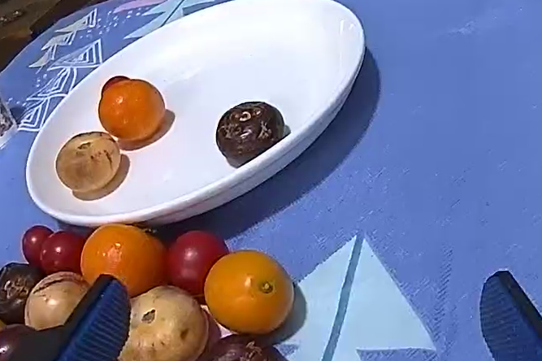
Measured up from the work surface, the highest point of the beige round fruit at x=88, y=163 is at 4.1 cm.
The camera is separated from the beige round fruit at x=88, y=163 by 29.5 cm.
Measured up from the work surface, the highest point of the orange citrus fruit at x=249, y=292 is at 3.4 cm.
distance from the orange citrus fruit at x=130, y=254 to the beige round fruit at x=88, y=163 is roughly 10.1 cm
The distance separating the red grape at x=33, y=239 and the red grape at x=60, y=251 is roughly 3.2 cm.
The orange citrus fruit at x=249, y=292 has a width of 3.8 cm.
